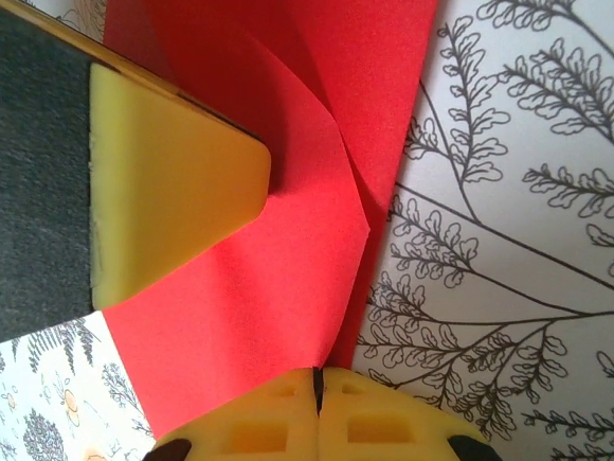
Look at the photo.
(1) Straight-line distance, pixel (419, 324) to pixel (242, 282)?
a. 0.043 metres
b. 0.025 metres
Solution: a.
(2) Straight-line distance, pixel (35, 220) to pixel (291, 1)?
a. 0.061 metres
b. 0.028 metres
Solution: a.
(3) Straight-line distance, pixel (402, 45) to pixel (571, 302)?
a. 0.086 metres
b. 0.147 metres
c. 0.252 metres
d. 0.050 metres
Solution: d.
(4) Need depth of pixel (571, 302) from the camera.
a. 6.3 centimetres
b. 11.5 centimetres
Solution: a.
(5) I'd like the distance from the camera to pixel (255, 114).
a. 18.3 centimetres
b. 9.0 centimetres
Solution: b.
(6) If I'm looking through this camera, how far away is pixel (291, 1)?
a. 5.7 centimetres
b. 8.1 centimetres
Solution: b.
